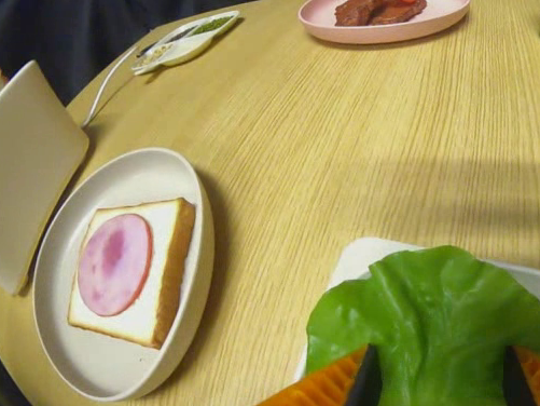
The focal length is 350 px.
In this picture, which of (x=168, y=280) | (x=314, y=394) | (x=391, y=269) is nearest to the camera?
(x=314, y=394)

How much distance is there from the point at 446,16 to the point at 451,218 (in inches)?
10.05

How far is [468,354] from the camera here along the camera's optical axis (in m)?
0.114

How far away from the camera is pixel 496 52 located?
25.8 centimetres

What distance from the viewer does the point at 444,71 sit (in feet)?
0.863

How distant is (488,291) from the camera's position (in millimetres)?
122

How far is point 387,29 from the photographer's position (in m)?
0.292

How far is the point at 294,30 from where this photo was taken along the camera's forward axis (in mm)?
418

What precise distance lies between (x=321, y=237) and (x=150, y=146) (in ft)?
0.811

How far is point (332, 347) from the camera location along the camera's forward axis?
15.0 cm

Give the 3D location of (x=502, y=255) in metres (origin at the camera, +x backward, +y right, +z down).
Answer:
(-0.159, 0.123, 0.034)

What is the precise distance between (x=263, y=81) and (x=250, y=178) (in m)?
0.145

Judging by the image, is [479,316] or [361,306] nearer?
[479,316]

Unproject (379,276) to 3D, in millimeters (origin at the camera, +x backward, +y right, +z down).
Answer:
(-148, 47, 38)

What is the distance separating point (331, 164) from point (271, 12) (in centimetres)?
41.2

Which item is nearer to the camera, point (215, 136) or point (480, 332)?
point (480, 332)

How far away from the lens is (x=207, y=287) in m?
0.208

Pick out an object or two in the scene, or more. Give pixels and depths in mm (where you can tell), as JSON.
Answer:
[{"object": "round wood-grain table", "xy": [435, 157], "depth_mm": 214}, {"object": "cream toaster", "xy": [9, 171]}, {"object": "small dish", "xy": [190, 37], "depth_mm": 517}, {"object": "lettuce leaf", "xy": [435, 349], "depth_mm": 122}, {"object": "round cream plate", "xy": [101, 355]}, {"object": "pink plate", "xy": [446, 0], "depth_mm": 337}]
